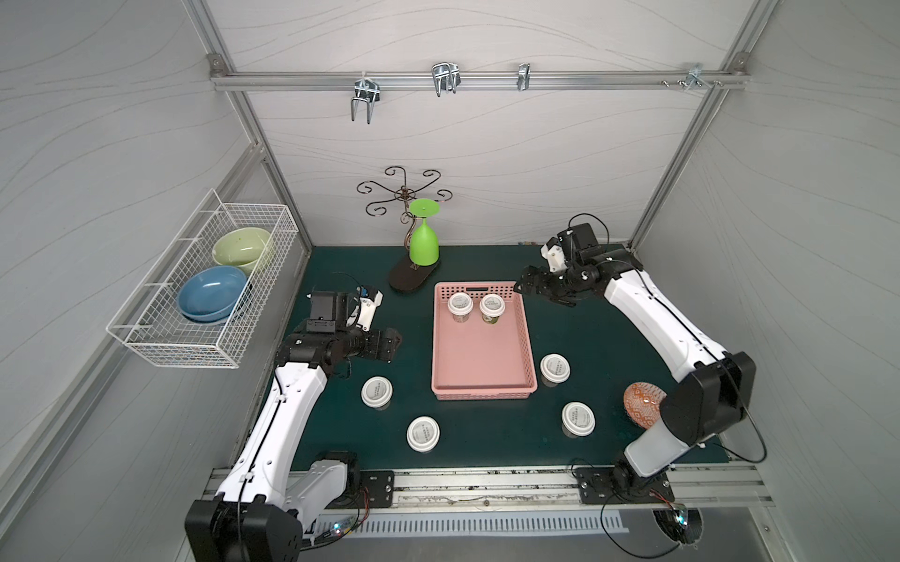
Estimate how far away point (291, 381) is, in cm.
48.7
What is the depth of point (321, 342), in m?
0.54
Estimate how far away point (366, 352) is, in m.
0.69
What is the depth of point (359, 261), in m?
1.21
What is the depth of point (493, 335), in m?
1.01
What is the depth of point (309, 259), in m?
1.21
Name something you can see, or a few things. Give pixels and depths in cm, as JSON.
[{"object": "yogurt cup", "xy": [461, 304], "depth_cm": 99.2}, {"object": "yogurt cup", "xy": [492, 305], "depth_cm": 99.7}, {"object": "yogurt cup", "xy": [423, 434], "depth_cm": 76.5}, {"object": "green upturned goblet", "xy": [422, 254], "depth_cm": 93.2}]
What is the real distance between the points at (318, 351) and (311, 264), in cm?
76.4
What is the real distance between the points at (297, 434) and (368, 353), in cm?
23.7
